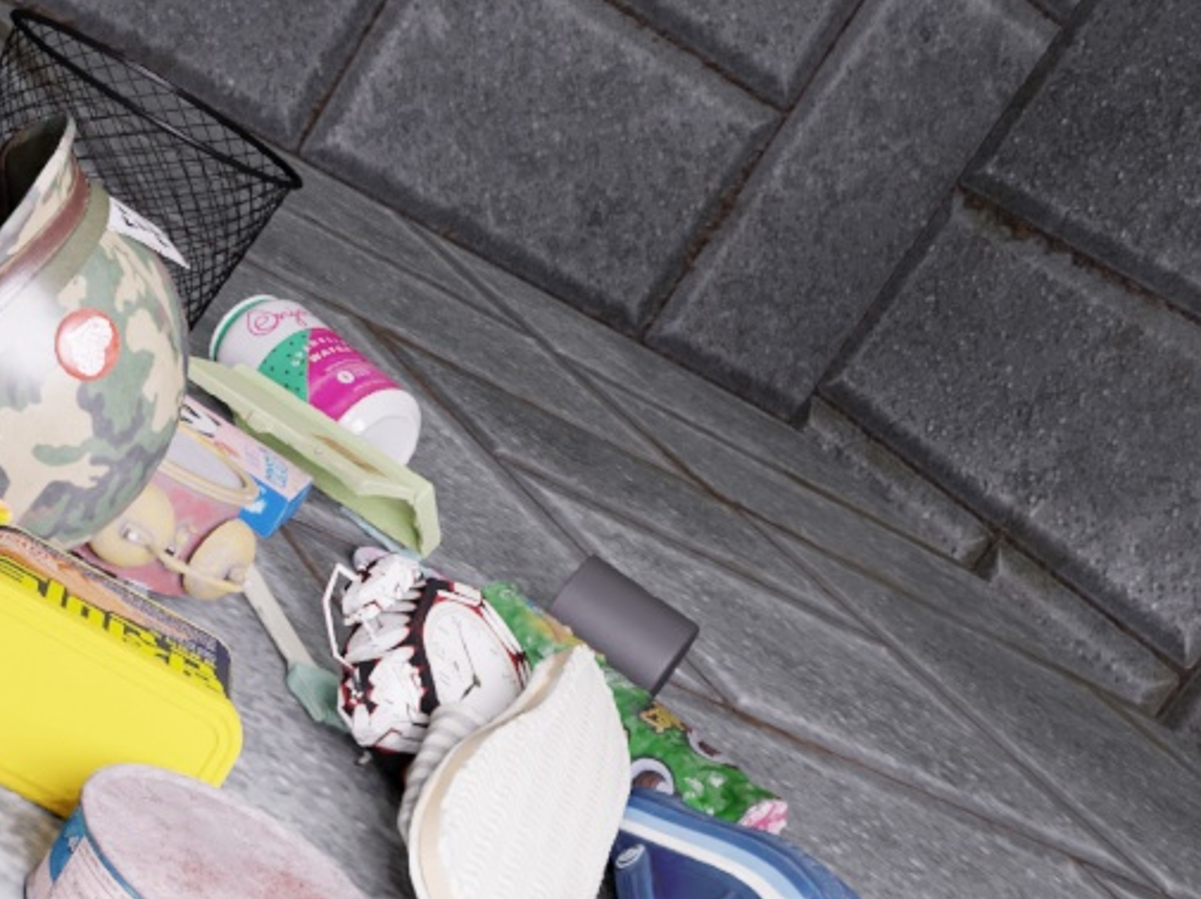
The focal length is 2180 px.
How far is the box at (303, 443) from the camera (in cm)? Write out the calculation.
Opposite edges: (192, 359), (441, 539)
Physical size ≈ 20.7 cm
Apparent size = sqrt((441 - 192)^2 + (539 - 359)^2) = 307 px
Distance = focal length * physical size / apparent size = 2180 * 20.7 / 307 = 147.0 cm
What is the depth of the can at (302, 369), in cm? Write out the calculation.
Opposite edges: (222, 315), (420, 427)
Physical size ≈ 16.8 cm
Apparent size = sqrt((420 - 222)^2 + (427 - 315)^2) = 227 px
Distance = focal length * physical size / apparent size = 2180 * 16.8 / 227 = 161.3 cm
